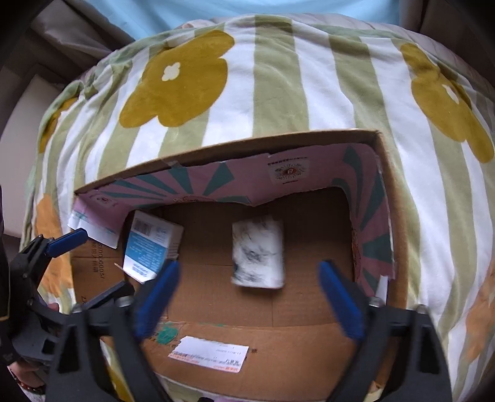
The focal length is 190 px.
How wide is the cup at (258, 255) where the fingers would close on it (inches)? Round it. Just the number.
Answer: 2
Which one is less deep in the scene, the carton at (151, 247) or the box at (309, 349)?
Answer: box
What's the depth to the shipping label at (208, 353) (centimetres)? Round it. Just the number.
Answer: 13
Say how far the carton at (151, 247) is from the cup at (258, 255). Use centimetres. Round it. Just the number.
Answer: 13
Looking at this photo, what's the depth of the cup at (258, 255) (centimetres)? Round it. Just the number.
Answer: 17
